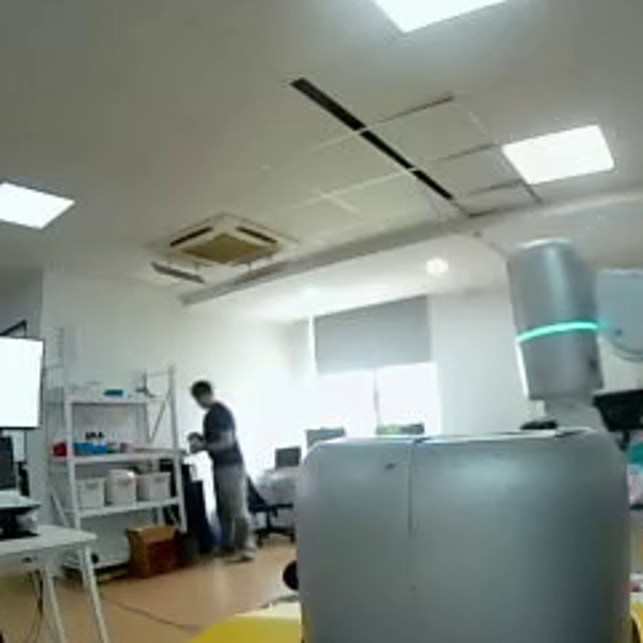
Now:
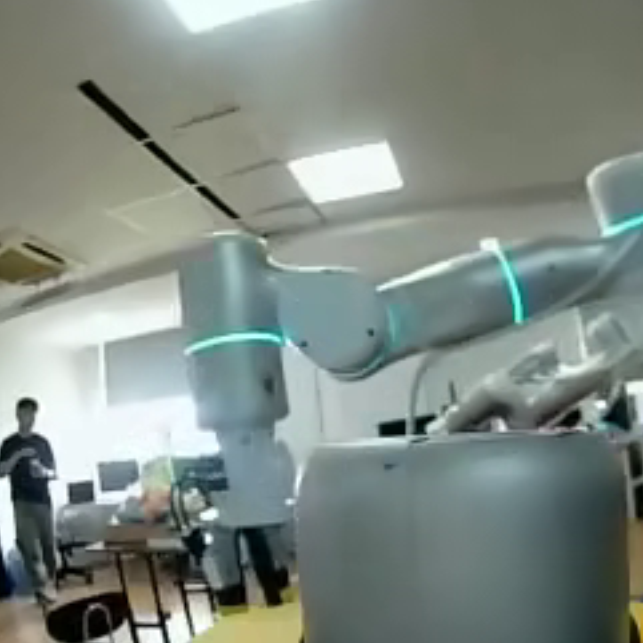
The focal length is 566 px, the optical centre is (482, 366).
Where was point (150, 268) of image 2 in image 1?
[363, 247]
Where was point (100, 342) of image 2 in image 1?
[309, 316]
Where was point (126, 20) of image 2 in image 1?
[336, 22]
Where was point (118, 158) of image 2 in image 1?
[333, 147]
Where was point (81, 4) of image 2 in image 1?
[288, 10]
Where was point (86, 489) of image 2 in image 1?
[293, 454]
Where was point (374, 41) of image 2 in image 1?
[580, 32]
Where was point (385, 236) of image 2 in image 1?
[600, 214]
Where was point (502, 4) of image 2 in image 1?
out of view
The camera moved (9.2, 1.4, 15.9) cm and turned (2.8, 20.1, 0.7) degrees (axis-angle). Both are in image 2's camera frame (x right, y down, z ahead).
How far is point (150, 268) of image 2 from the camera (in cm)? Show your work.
Match in image 1: (363, 247)
Lens distortion: too large to triangulate
Depth by eye ≈ 387.4 cm
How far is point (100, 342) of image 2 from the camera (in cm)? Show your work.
Match in image 1: (309, 316)
Lens distortion: too large to triangulate
Depth by eye ≈ 460.7 cm
